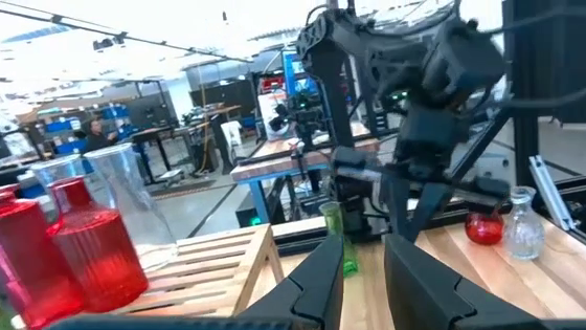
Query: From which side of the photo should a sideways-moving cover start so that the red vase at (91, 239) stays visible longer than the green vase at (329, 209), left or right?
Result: Right
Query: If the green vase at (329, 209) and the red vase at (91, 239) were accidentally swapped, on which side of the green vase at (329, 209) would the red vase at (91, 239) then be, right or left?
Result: Right
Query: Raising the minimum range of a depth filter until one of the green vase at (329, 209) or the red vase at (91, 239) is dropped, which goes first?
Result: The red vase
